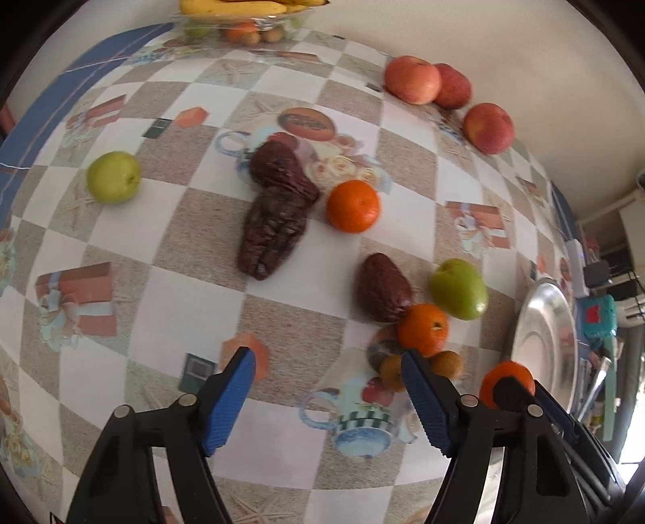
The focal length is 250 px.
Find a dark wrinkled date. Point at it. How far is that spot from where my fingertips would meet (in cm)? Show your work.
Where the fingertips would meet: at (326, 348), depth ≈ 13.1 cm
Dark wrinkled date: at (276, 219), depth ≈ 12.4 cm
Ahead = object depth - fingertip depth = 12.4 - 13.1 = -0.7 cm
Right of the fingertips ≈ -2.6 cm
Down from the fingertips ≈ -6.8 cm
Total distance = sqrt(ahead^2 + right^2 + down^2) = sqrt((-0.7)^2 + (-2.6)^2 + (-6.8)^2) = 7.3 cm
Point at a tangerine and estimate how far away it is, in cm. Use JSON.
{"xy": [509, 368], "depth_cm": 10.8}
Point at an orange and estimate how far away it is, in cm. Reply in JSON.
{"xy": [352, 204], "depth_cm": 14.1}
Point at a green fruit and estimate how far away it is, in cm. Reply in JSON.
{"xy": [458, 288], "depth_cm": 14.9}
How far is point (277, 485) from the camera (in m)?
0.115
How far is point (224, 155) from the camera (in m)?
0.152
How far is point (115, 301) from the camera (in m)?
0.112
